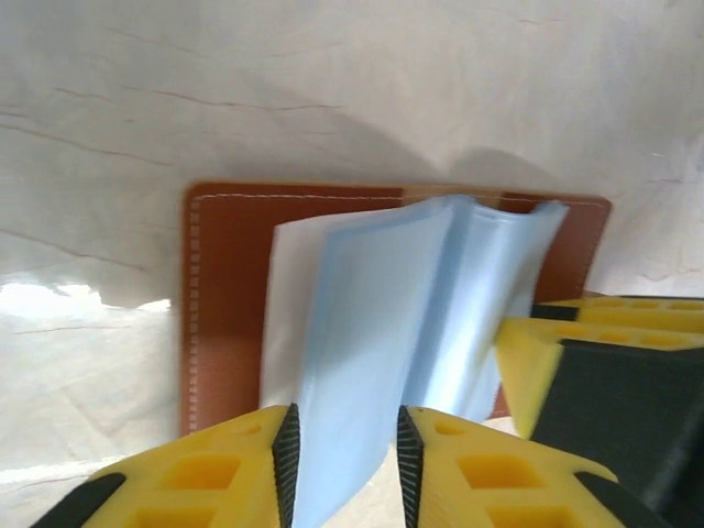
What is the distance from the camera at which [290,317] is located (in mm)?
119

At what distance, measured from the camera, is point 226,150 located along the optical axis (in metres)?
0.102

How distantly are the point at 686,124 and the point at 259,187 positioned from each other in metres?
0.173

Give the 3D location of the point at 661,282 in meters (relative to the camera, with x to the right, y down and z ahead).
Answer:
(0.159, 0.008, 0.215)

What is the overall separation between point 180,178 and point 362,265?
0.154ft

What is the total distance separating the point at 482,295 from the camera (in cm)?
14.1

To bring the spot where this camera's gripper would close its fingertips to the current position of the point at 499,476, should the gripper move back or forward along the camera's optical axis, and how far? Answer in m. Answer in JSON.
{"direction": "back", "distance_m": 0.022}

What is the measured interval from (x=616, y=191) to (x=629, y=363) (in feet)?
0.291

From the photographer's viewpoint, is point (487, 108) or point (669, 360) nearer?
point (669, 360)

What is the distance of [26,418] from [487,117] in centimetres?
15.1

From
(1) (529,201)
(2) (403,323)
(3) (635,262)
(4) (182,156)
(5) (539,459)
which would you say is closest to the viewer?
(5) (539,459)

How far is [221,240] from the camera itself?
11.0cm

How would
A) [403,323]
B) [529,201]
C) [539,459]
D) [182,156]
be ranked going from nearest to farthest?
[539,459]
[182,156]
[403,323]
[529,201]

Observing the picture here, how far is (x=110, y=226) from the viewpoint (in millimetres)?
98

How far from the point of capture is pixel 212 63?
3.66 inches

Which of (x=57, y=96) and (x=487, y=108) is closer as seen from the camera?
(x=57, y=96)

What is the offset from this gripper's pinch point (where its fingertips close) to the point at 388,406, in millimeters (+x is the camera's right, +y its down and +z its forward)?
(13, 10, 46)

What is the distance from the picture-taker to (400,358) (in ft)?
0.435

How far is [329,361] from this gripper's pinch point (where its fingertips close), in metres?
0.018

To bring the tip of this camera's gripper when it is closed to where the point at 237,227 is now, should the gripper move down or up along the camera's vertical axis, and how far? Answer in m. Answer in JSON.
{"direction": "up", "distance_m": 0.045}

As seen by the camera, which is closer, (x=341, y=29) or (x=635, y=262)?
(x=341, y=29)

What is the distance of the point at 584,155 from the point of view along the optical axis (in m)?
0.153

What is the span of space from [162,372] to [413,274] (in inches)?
2.95

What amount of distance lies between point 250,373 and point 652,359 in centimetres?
10.7

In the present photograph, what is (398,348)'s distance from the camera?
0.422ft

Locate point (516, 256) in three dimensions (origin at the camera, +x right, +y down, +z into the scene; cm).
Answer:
(5.6, -0.3, 14.2)

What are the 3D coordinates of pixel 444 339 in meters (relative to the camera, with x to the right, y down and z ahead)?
(0.033, 0.024, 0.143)
